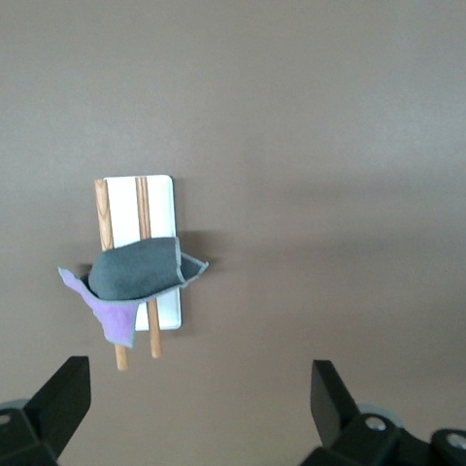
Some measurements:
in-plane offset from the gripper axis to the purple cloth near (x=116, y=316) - Left 123 mm; down 59 mm.
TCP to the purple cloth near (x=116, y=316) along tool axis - 289 mm.
